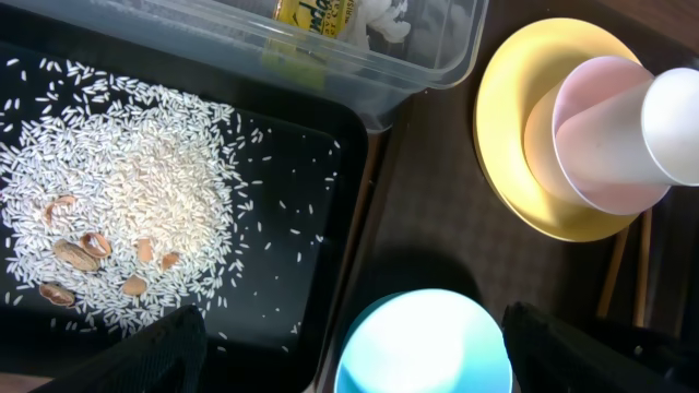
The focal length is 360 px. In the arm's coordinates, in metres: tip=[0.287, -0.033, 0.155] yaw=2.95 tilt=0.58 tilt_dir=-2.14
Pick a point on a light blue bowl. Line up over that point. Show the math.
Light blue bowl: pixel (424, 348)
Spot straight below the gripper: (295, 262)
Offset right in the image ≈ 0.096 m
Offset up in the image ≈ -0.065 m
Image right, in the arm's axes = (cos(yaw), sin(yaw)) = (cos(2.95), sin(2.95)) = (-0.982, 0.190)
Image up, in the arm's axes = (-sin(yaw), cos(yaw)) = (-0.190, -0.982)
Move = offset right × image right + offset up × image up = 0.096 × (-0.982, 0.190) + (-0.065) × (-0.190, -0.982) = (-0.082, 0.082) m
Goal = tip + move = (0.287, -0.033) + (-0.082, 0.082) = (0.205, 0.049) m
Distance to move = √((-0.082)² + 0.082²) = 0.116 m
Lined up to begin with (within 0.02 m)? 0.116 ≥ 0.02, so no
